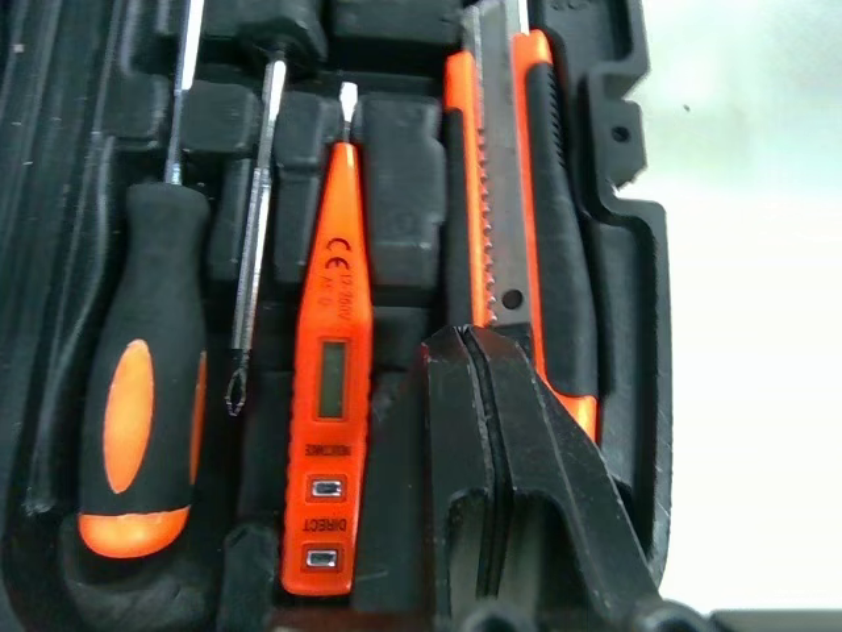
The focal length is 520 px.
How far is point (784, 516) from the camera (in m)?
0.139
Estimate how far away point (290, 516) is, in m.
0.110
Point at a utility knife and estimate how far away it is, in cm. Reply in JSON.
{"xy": [525, 249], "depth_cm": 12.9}
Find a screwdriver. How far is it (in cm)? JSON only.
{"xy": [138, 395], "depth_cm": 10.7}
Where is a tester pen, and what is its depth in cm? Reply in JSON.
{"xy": [324, 395], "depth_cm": 11.5}
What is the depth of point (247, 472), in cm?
11.4
